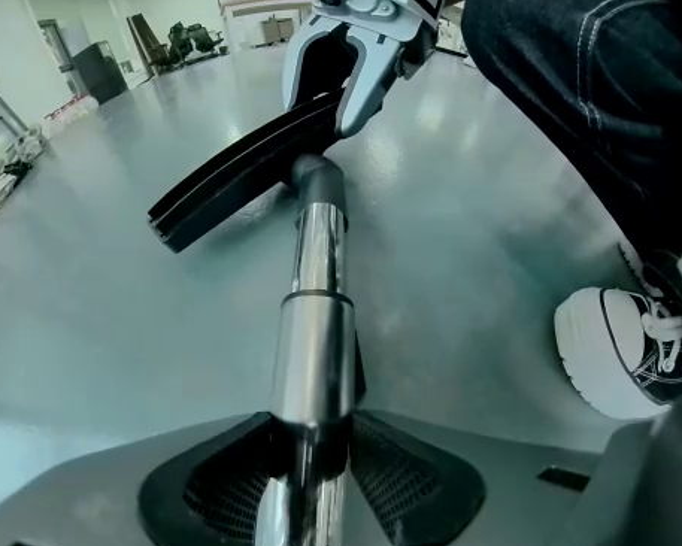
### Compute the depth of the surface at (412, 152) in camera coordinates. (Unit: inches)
11.3 in

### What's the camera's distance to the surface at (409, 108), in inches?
14.7 in

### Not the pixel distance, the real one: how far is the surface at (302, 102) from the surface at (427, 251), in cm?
20.1 cm

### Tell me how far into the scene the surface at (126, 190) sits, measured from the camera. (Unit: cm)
24.1 cm

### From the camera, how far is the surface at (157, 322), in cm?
16.0 cm

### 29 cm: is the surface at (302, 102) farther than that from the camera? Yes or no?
No

